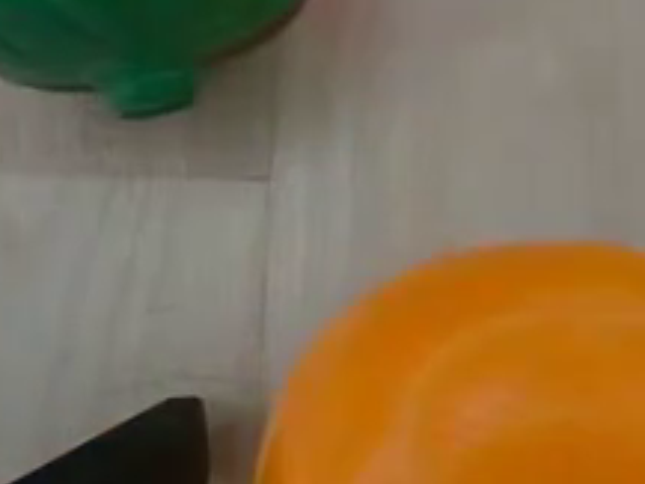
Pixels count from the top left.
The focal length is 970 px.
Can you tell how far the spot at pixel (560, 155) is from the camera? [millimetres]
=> 110 millimetres
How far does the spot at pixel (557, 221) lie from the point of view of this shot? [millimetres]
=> 110 millimetres
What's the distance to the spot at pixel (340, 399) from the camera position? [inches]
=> 2.9 inches
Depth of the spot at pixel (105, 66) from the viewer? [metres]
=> 0.088 metres
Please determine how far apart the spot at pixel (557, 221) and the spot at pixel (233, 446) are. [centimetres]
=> 4.5 centimetres
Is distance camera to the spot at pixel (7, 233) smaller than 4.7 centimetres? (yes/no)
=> No
